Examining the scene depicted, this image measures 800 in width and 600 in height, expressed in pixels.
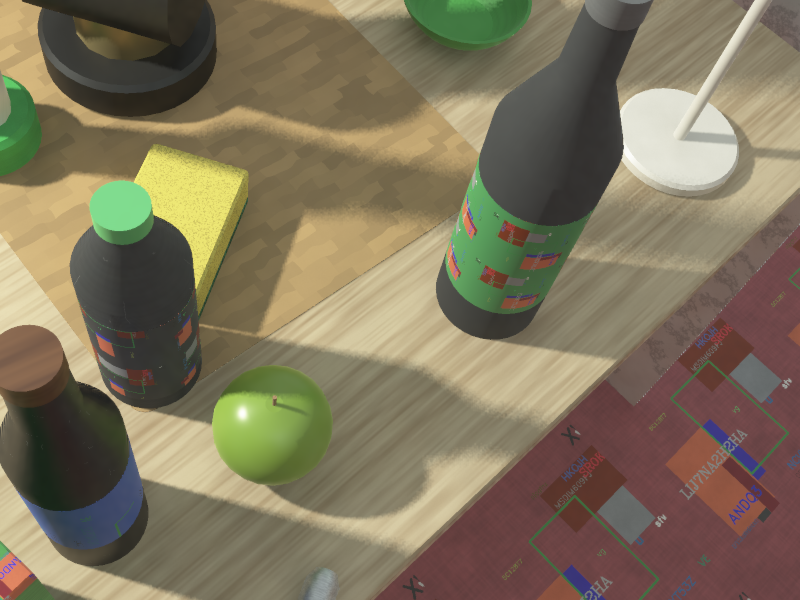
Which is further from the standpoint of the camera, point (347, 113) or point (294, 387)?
point (347, 113)

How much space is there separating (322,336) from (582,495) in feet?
2.750

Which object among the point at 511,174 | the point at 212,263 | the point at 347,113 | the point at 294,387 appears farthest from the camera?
the point at 347,113

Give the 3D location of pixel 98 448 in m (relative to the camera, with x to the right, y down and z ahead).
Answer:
(-0.142, 0.070, 0.466)

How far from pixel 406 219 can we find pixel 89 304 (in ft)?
0.910

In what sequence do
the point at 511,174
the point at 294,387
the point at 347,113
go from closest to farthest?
the point at 511,174
the point at 294,387
the point at 347,113

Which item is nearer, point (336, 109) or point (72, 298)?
point (72, 298)

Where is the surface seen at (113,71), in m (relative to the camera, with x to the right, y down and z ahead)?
(-0.209, -0.166, 0.720)

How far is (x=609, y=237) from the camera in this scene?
0.755 m

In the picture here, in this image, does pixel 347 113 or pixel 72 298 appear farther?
pixel 347 113

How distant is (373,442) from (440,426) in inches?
1.85

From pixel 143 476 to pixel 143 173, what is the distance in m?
0.207

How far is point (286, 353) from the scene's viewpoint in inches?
26.47

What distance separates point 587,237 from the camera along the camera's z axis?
29.62 inches

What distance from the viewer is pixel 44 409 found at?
41.7 cm

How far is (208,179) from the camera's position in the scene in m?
0.685

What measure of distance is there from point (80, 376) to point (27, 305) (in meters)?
0.065

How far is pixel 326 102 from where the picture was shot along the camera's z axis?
30.64 inches

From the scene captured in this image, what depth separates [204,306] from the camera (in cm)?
67.8

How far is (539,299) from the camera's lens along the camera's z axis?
664 millimetres

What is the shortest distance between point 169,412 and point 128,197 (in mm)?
193

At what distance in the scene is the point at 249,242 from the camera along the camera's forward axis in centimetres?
70.9

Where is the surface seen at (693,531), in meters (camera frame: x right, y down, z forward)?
(0.419, 0.331, 1.413)
